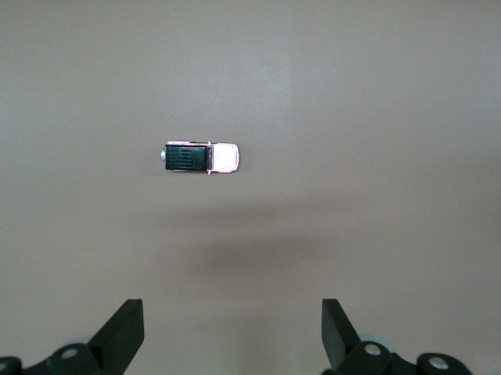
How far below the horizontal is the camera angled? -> Roughly 81 deg.
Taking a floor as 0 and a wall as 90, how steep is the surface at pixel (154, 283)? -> Roughly 0 deg.
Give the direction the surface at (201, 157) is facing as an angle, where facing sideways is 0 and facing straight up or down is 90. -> Roughly 82 deg.
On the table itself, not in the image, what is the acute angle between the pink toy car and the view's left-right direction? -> Roughly 3 deg.
